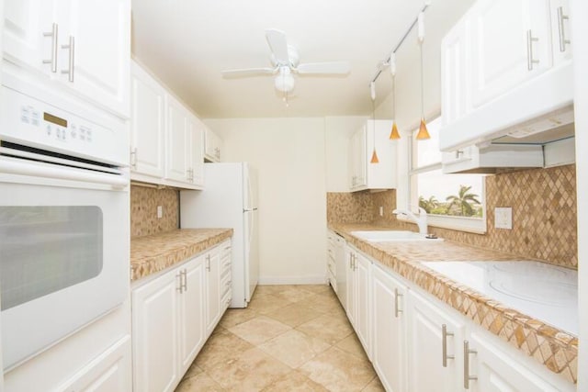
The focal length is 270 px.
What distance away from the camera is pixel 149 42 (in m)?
2.09

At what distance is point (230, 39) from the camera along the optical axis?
2.05 meters

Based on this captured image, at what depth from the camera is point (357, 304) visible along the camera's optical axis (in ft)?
6.94

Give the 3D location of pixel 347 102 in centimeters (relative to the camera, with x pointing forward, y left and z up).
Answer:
(338, -67, 116)

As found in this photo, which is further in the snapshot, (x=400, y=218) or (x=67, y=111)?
(x=400, y=218)

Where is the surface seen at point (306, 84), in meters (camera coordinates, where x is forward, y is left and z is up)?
(2.86, -0.13, 1.18)

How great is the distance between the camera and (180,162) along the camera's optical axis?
7.73ft

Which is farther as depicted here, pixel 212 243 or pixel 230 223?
pixel 230 223

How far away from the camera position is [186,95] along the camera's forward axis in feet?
10.2

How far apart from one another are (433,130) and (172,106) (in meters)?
2.31

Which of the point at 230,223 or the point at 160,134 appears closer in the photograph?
the point at 160,134

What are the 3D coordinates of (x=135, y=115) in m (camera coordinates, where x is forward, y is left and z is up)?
(1.69, 0.98, 0.50)

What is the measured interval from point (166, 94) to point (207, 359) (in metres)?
2.03

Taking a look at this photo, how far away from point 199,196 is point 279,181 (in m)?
1.27

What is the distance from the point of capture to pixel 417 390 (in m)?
1.15

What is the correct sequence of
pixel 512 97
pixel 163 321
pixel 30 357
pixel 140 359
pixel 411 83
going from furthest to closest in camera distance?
pixel 411 83 → pixel 163 321 → pixel 140 359 → pixel 512 97 → pixel 30 357

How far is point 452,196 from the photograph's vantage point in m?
2.16

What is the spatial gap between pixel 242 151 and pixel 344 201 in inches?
64.8

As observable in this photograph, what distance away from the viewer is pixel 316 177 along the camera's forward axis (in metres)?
3.96

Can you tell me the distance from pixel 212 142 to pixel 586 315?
335 cm

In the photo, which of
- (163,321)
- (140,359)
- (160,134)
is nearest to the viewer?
(140,359)

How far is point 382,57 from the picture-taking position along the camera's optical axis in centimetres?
234

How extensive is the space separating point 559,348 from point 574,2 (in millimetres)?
654
